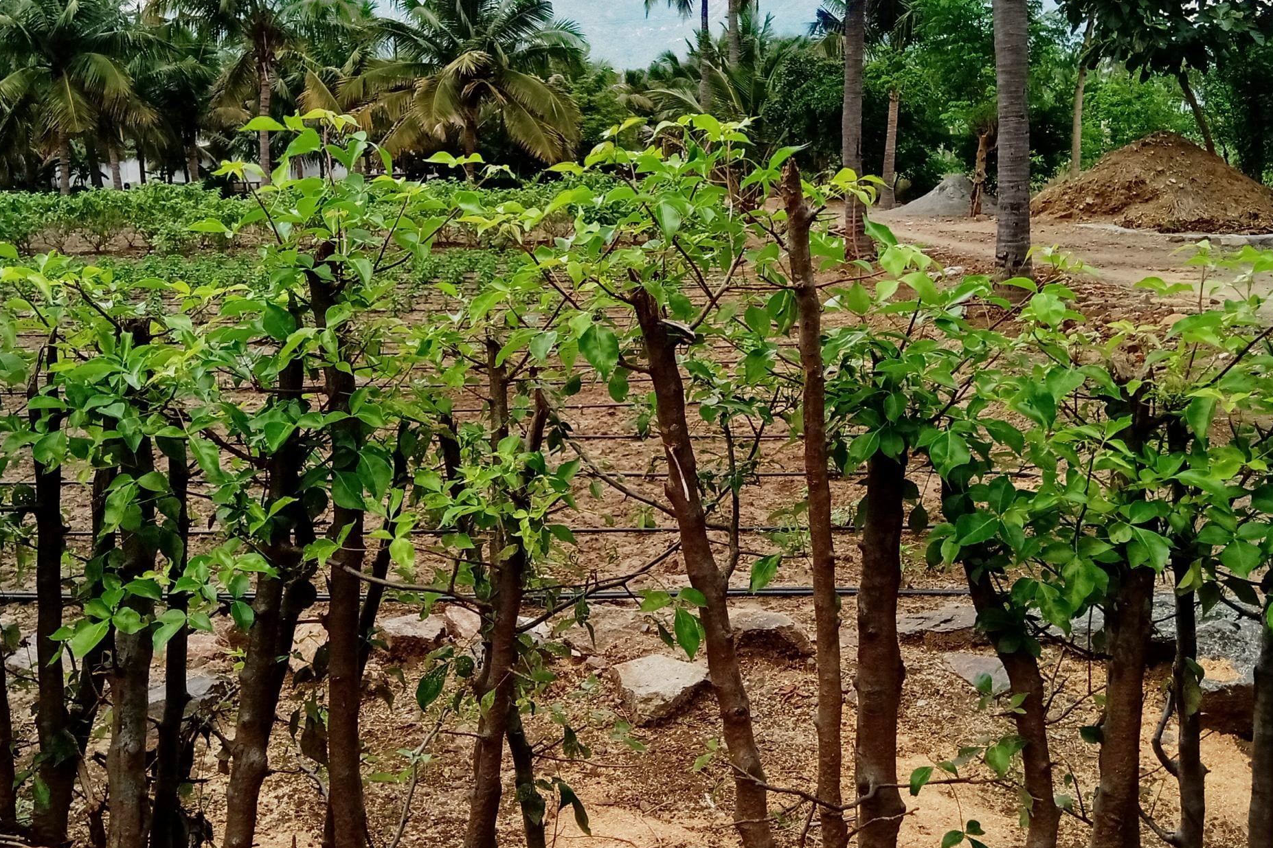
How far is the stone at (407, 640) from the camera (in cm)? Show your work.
Opposite edges: (378, 643), (446, 629)
True span ≈ 24.6 cm
Span in pixels = √((446 − 378)² + (643 − 629)²) = 69 px
Focal length ≈ 1300 px
Depth = focal length × true span / span in pixels = 1300 × 24.6 / 69 = 463.5 cm
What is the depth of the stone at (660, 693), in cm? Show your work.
Opposite edges: (616, 681), (708, 681)
True span ≈ 29.7 cm
Span in pixels = 708 − 616 = 92 px
Depth = focal length × true span / span in pixels = 1300 × 29.7 / 92 = 419.7 cm
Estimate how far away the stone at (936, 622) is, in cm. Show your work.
Opposite edges: (896, 626), (976, 615)
True span ≈ 29.2 cm
Span in pixels = √((976 − 896)² + (626 − 615)²) = 81 px
Depth = focal length × true span / span in pixels = 1300 × 29.2 / 81 = 468.6 cm
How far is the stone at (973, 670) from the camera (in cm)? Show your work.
Opposite edges: (944, 658), (1010, 681)
True span ≈ 23.5 cm
Span in pixels = √((1010 − 944)² + (681 − 658)²) = 70 px
Depth = focal length × true span / span in pixels = 1300 × 23.5 / 70 = 436.4 cm
